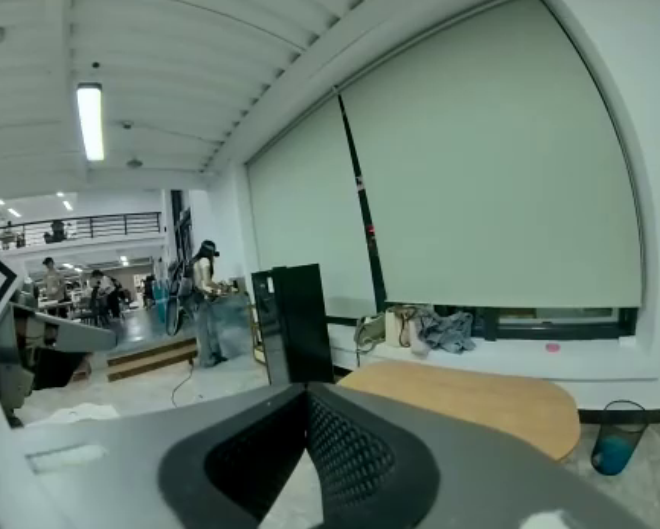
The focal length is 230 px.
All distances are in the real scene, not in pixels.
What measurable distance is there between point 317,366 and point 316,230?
123.9cm

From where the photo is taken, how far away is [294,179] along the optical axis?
231.7 centimetres

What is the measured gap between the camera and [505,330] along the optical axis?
4.180 ft

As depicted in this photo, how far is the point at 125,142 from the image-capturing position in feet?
6.31

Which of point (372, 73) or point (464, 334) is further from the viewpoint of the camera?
point (372, 73)

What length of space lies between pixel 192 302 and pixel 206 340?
0.47m

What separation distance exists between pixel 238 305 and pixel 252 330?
1.171 feet

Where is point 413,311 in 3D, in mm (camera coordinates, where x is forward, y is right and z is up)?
(1380, 523, -291)

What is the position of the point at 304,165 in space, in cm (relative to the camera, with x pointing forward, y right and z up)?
(219.6, -25.0, 100.2)

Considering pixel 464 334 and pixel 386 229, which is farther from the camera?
pixel 386 229

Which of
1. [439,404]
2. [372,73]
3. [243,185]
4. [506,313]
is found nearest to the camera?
[439,404]

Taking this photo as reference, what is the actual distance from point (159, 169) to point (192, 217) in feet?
4.96

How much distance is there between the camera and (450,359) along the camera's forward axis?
124.5 centimetres

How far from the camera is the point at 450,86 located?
1187 millimetres

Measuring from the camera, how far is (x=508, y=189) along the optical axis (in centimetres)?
111.6

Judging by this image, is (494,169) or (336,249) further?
(336,249)

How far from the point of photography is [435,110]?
1.30 metres

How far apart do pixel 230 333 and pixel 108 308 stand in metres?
4.79

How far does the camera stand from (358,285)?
1957mm

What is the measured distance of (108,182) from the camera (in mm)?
2330

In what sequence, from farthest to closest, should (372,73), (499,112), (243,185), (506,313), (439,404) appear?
(243,185), (372,73), (506,313), (499,112), (439,404)

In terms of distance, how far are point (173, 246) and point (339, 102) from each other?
6824mm

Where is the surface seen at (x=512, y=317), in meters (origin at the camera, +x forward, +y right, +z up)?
(1.304, 1.221, -0.346)
